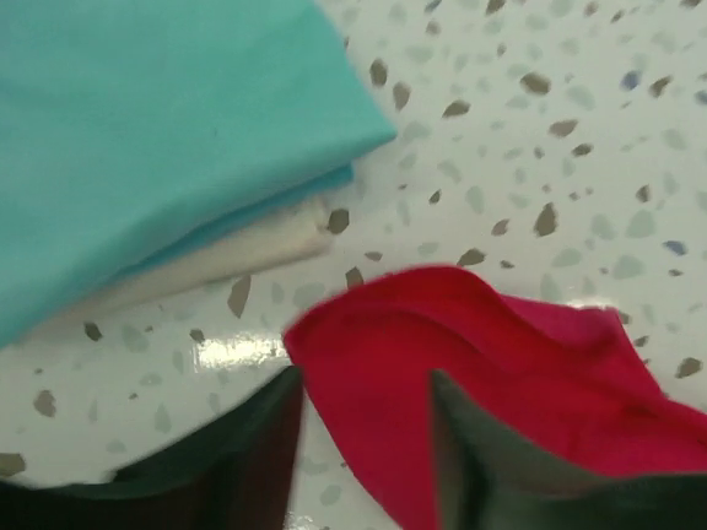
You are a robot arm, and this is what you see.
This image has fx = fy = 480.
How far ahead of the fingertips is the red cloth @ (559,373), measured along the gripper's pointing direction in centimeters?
8.1
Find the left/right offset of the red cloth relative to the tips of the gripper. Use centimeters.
right 11.3
